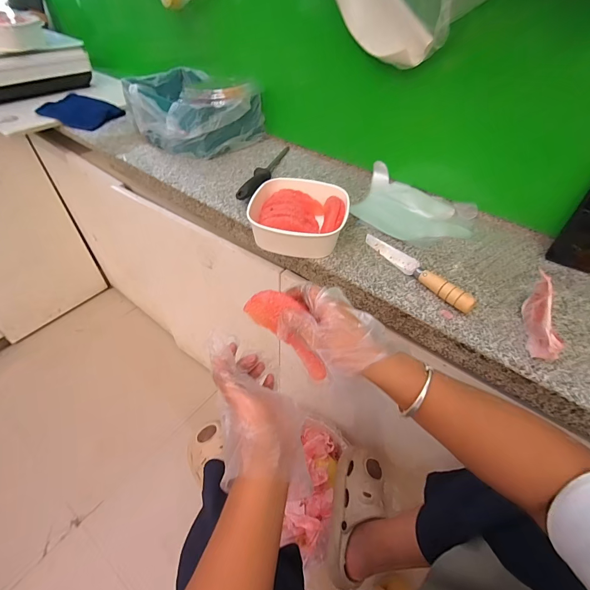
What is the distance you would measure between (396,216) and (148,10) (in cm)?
126.3

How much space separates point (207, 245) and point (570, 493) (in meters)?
0.668

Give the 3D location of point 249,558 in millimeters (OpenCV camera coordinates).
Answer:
(-37, 213, 255)

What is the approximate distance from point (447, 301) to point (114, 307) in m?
1.405

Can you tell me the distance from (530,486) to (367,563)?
0.448 meters

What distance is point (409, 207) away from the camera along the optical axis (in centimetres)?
62.2

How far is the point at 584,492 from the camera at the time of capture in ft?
0.807

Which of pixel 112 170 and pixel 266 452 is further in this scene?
pixel 112 170

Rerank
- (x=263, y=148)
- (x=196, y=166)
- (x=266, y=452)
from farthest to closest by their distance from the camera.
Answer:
(x=263, y=148) → (x=196, y=166) → (x=266, y=452)

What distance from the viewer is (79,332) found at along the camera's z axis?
1351 millimetres

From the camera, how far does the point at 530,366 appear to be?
1.304 ft

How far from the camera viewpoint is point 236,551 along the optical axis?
0.252 metres

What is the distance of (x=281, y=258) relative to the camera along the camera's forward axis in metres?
0.567

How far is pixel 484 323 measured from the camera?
1.451ft

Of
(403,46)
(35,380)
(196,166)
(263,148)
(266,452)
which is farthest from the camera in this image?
(35,380)

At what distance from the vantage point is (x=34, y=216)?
1121 millimetres

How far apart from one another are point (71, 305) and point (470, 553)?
157.8 cm

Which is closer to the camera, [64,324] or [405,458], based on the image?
[405,458]

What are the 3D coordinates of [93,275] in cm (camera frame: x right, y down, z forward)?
(-87.7, -8.6, 138.6)

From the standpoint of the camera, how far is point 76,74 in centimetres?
95.7

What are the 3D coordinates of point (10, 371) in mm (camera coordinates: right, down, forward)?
(-1120, 301, 1256)

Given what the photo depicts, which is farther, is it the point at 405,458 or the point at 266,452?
the point at 405,458

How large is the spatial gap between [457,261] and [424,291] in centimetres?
10.6
